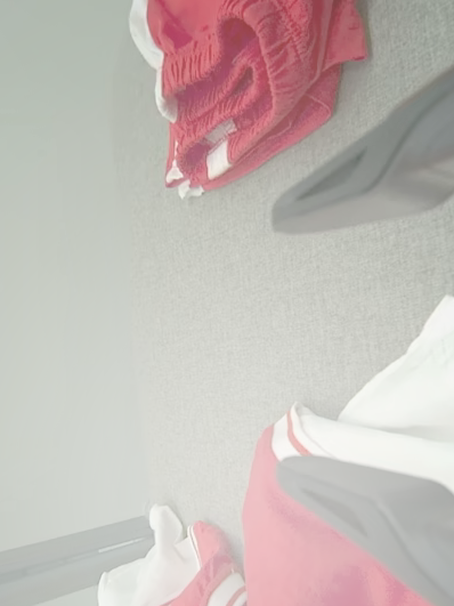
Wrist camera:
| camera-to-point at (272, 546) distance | 8.9 in |
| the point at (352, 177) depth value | 3.4 in |
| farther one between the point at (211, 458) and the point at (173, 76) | the point at (211, 458) |
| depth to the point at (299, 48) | 9.1 in |
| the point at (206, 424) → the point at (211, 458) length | 0.9 in |
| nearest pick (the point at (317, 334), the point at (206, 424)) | the point at (317, 334) |
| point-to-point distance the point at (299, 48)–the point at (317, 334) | 4.7 in |
